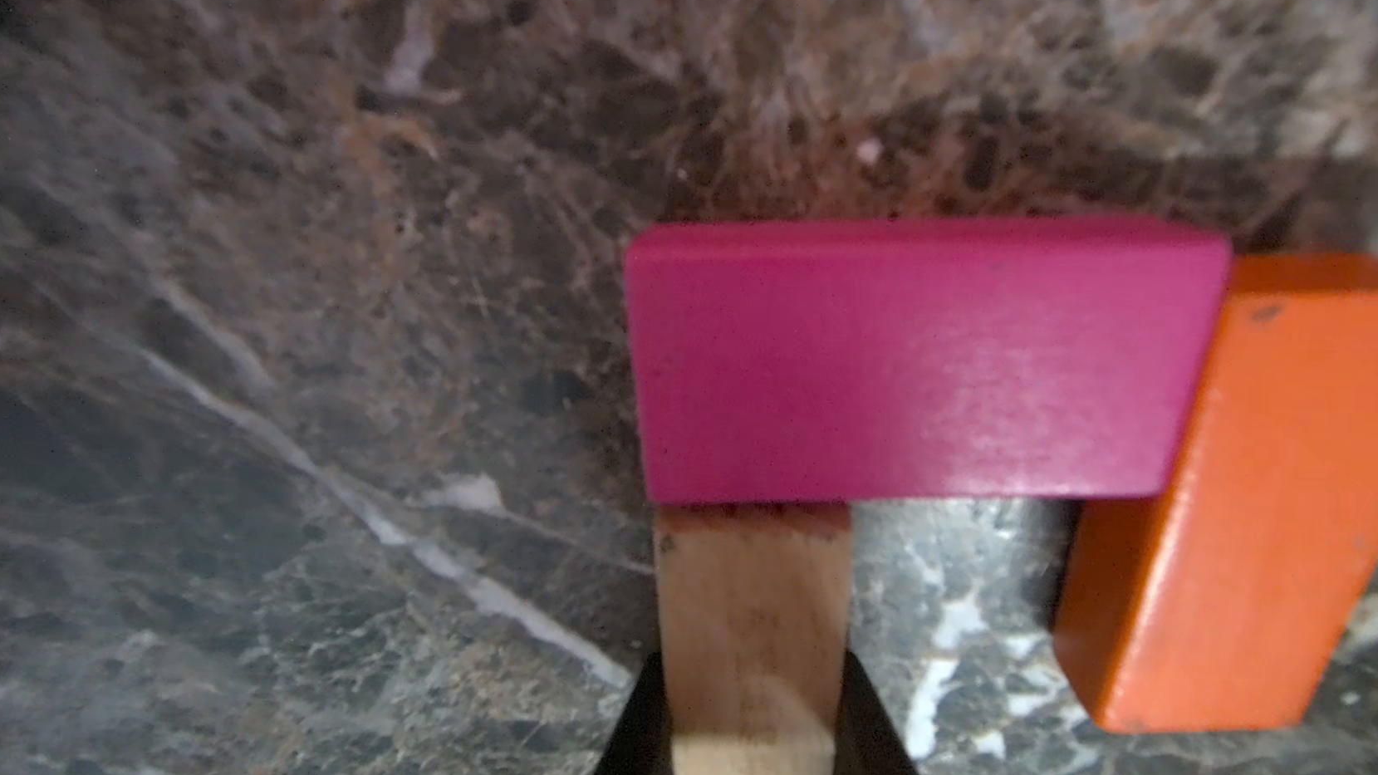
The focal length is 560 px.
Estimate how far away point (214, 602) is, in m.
0.09
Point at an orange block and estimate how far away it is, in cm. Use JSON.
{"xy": [1264, 502], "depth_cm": 6.5}
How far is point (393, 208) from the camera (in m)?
0.07
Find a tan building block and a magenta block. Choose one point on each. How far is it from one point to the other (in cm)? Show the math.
Tan building block: pixel (749, 659), depth ≈ 7.4 cm
Magenta block: pixel (909, 360), depth ≈ 5.9 cm
Difference in the image plane ≈ 4.1 cm
Depth difference = 7.4 - 5.9 = 1.5 cm
Total distance = √(difference in the image plane² + depth difference²) = √(4.1² + 1.5²) = 4.4 cm
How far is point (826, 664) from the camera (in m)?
0.07
